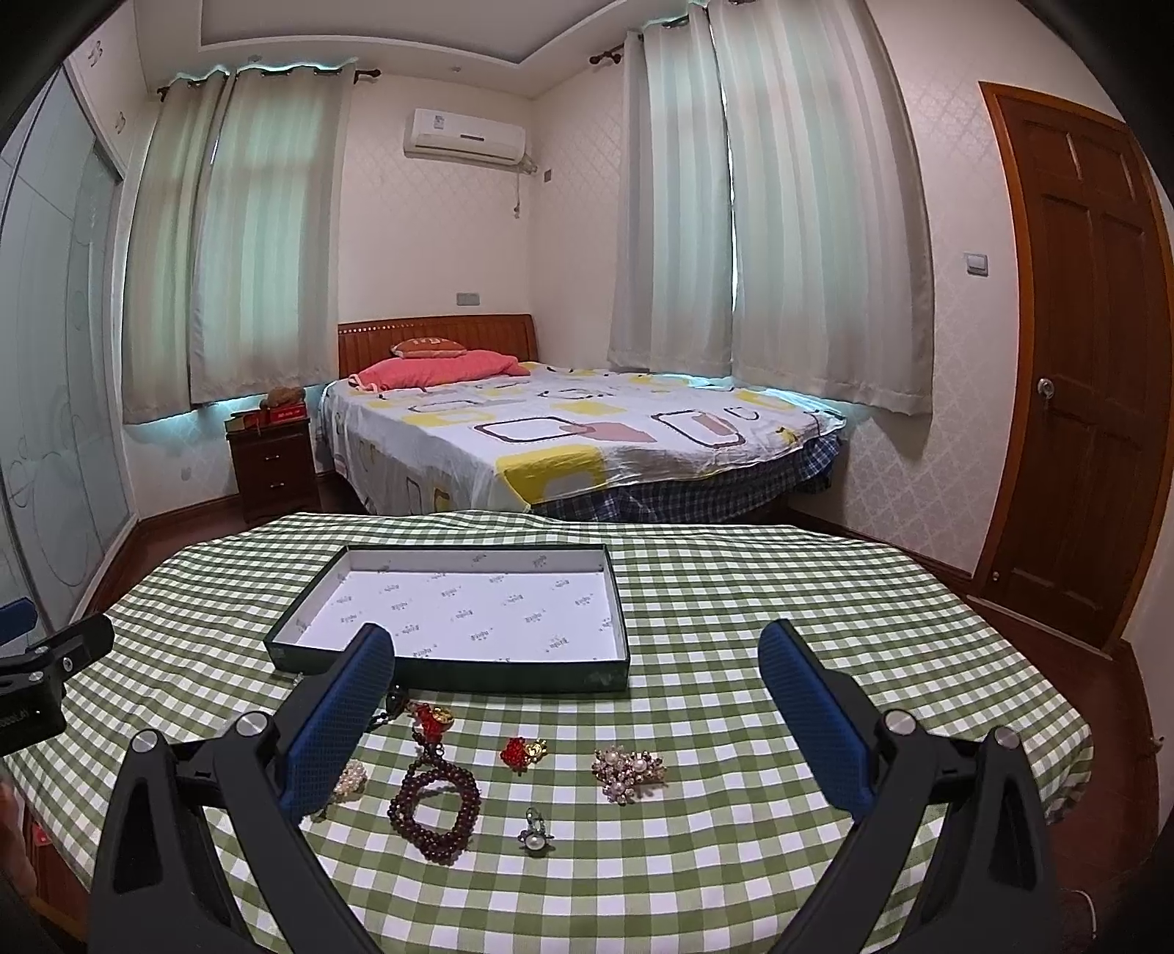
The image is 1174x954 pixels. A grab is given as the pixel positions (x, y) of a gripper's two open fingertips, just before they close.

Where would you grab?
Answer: [[507, 853], [554, 820]]

